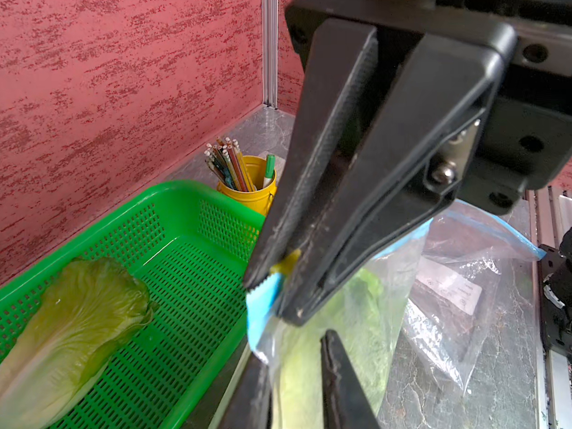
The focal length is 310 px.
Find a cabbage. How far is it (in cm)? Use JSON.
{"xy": [97, 306], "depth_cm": 35.3}
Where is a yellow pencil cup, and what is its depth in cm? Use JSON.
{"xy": [256, 199], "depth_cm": 49.3}
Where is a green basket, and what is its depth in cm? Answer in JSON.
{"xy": [180, 235], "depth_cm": 54.4}
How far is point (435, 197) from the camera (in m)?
0.109
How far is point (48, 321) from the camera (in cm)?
34.3
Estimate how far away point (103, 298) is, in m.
0.358
